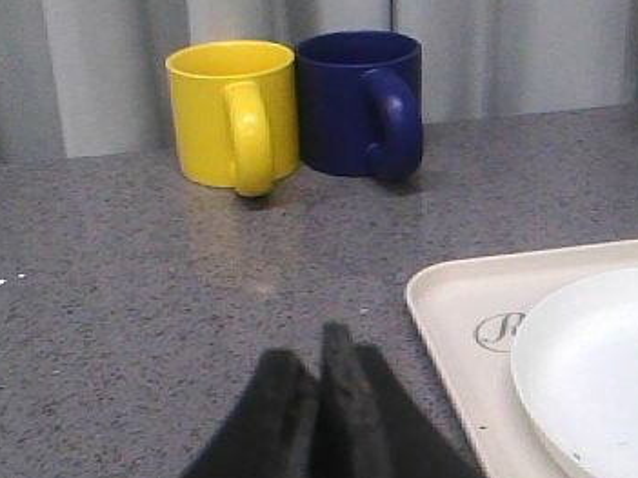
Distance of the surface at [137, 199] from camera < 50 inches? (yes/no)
yes
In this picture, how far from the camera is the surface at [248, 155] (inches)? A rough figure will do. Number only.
22
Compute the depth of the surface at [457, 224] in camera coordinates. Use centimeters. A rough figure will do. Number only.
55
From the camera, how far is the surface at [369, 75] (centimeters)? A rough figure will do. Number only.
58
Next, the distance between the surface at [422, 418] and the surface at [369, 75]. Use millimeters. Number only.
499
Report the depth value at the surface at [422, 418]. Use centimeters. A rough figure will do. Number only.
9
